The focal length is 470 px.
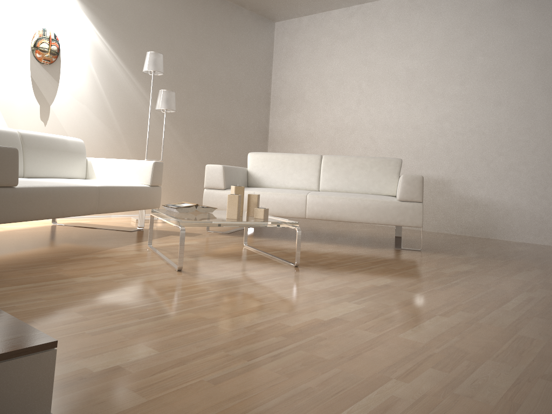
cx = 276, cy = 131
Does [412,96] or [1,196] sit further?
[412,96]

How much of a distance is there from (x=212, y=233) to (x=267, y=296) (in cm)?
210

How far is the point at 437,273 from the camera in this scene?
8.98ft

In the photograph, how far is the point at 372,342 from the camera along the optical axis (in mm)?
1480

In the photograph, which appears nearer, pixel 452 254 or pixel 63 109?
pixel 452 254

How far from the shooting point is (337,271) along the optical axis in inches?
102

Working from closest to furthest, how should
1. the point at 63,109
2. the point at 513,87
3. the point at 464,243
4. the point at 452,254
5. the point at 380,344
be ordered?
the point at 380,344
the point at 452,254
the point at 464,243
the point at 63,109
the point at 513,87

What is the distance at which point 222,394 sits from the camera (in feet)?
3.52

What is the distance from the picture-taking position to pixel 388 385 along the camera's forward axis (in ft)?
3.85

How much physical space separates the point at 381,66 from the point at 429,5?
0.88 m

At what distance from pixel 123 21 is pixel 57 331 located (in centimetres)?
416

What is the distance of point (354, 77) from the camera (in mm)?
6077

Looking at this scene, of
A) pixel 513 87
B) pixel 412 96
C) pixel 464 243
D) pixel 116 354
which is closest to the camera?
pixel 116 354

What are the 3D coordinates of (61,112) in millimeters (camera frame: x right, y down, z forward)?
(-2049, -177, 4514)

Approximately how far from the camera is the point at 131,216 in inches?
199

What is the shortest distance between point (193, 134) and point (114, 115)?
110 centimetres

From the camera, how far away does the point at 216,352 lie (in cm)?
132

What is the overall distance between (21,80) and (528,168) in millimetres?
4882

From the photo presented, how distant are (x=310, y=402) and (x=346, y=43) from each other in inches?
217

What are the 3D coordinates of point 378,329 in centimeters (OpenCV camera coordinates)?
(35, 68, 162)

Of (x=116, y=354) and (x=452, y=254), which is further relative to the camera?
(x=452, y=254)

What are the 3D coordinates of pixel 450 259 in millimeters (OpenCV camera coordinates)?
(1215, 890, 3280)

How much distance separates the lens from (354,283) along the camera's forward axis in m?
2.32
